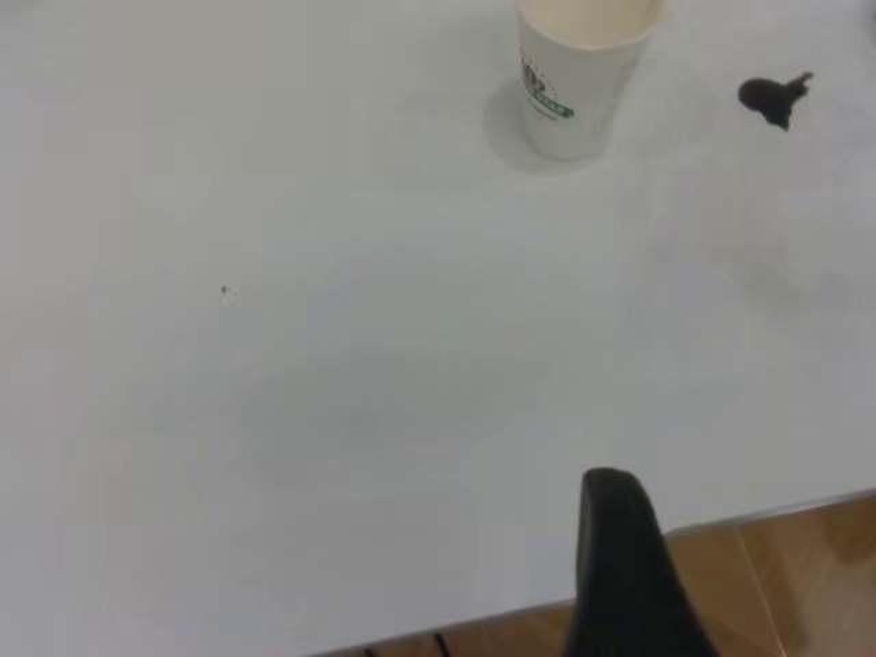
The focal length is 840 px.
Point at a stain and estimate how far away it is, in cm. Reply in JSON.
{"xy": [772, 97], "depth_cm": 60.2}
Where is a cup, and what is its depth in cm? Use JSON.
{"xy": [581, 74], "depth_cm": 47.5}
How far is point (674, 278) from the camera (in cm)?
54.2
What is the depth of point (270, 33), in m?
0.639
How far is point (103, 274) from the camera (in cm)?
55.2
